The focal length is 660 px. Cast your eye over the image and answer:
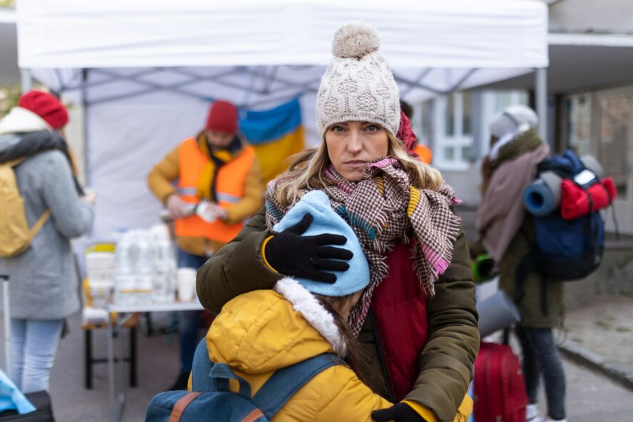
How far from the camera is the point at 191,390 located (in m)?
1.50

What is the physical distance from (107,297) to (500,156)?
2.62m

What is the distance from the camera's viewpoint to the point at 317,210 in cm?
147

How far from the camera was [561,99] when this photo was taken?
40.5ft

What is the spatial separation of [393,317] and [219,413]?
46 cm

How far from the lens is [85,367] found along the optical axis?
469cm

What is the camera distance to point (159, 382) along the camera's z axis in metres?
4.80

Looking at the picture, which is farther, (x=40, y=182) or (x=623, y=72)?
(x=623, y=72)

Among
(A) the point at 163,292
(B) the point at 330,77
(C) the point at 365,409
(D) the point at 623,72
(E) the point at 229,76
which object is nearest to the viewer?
(C) the point at 365,409

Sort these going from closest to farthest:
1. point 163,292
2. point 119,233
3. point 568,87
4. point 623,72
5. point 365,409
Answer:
point 365,409
point 163,292
point 119,233
point 623,72
point 568,87

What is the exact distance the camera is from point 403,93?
6811 millimetres

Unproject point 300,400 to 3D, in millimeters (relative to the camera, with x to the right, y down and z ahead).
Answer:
(-34, 383, 1335)

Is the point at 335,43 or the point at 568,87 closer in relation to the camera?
the point at 335,43

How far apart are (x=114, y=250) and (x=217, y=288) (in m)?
3.55

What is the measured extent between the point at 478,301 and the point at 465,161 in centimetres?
1355

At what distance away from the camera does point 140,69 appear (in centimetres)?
589

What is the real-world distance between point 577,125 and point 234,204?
906 centimetres

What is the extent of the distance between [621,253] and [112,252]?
5878 millimetres

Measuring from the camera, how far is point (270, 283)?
1.43 metres

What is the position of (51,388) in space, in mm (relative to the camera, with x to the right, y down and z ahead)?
(-1904, 1277, 4698)

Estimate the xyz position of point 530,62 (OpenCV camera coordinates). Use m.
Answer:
(1.40, -0.97, 4.33)

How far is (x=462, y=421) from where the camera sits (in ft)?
5.27

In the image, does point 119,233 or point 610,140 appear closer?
point 119,233
